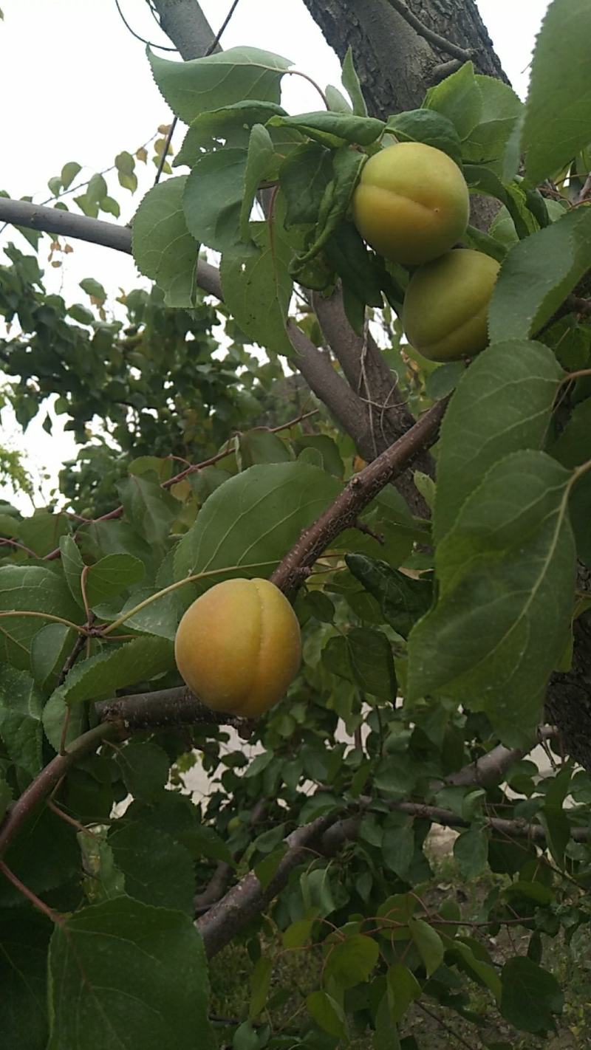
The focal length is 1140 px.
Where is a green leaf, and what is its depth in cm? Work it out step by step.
Pixel: (501, 594)
Endpoints: (476, 709), (533, 452)
Span in pixels = sqrt((533 - 476)^2 + (709 - 452)^2) = 263 px
Actual span: about 7.4 cm
Distance from the camera = focal length * actual span / span in pixels = 1140 * 7.4 / 263 = 32.1 cm
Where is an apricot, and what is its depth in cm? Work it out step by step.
Pixel: (239, 647)
Endpoints: (229, 713), (249, 580)
Span in pixels = sqrt((249 - 229)^2 + (713 - 580)^2) = 134 px
Actual span: about 4.9 cm
Distance from the camera = focal length * actual span / span in pixels = 1140 * 4.9 / 134 = 41.7 cm
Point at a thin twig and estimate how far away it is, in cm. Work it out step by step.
Pixel: (354, 500)
Endpoints: (275, 584), (445, 399)
Span in pixels = sqrt((445 - 275)^2 + (584 - 399)^2) = 251 px
Actual span: about 9.5 cm
Distance from the camera = focal length * actual span / span in pixels = 1140 * 9.5 / 251 = 43.1 cm
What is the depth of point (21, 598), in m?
0.50
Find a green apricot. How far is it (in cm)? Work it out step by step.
Pixel: (411, 203)
Endpoints: (406, 142), (416, 265)
Span in pixels = sqrt((416 - 406)^2 + (265 - 142)^2) = 123 px
Actual span: about 4.2 cm
Distance from the camera = focal length * actual span / span in pixels = 1140 * 4.2 / 123 = 38.9 cm
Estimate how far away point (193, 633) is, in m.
0.41
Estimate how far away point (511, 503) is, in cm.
31.7
